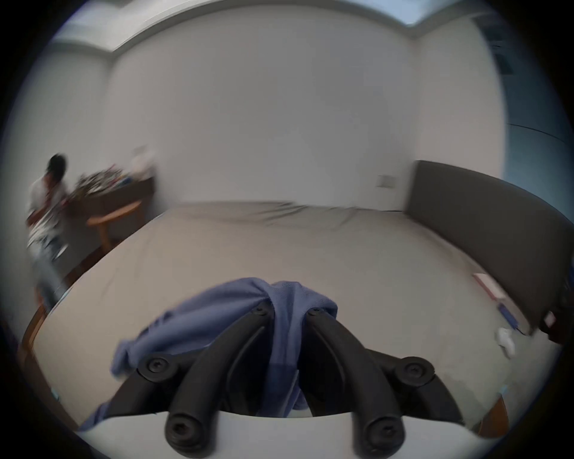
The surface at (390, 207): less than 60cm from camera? No
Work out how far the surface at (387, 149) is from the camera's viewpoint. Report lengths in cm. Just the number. 110.8
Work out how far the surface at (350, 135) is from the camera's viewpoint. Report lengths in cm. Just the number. 107.8
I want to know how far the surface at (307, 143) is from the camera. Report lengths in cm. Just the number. 111.4
